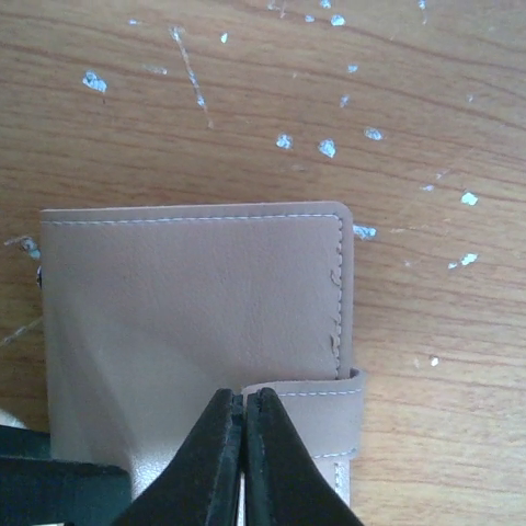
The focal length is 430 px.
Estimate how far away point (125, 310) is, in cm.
9.9
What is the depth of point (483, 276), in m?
0.129
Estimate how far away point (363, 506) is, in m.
0.135
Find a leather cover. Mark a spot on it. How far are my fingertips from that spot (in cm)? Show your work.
Where the fingertips would meet: pixel (249, 407), depth ≈ 9.6 cm
Leather cover: pixel (173, 304), depth ≈ 10.0 cm
Forward = object depth - fingertip depth = 10.0 - 9.6 = 0.4 cm
Right of the fingertips ≈ -1.8 cm
Down from the fingertips ≈ -2.3 cm
Distance = √(forward² + right² + down²) = √(0.4² + (-1.8)² + (-2.3)²) = 2.9 cm
